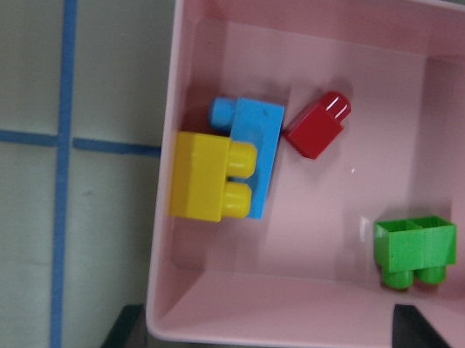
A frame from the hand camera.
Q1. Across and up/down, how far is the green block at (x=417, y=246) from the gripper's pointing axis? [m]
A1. right: 0.142 m, down: 0.036 m

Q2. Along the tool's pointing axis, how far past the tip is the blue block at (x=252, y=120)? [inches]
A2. 7.0 in

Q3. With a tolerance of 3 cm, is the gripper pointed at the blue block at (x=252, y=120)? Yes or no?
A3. no

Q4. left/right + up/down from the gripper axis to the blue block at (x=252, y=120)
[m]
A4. left: 0.004 m, up: 0.074 m

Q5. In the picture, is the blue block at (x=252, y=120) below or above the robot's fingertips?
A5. above

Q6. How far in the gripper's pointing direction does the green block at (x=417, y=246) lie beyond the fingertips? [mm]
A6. 196 mm

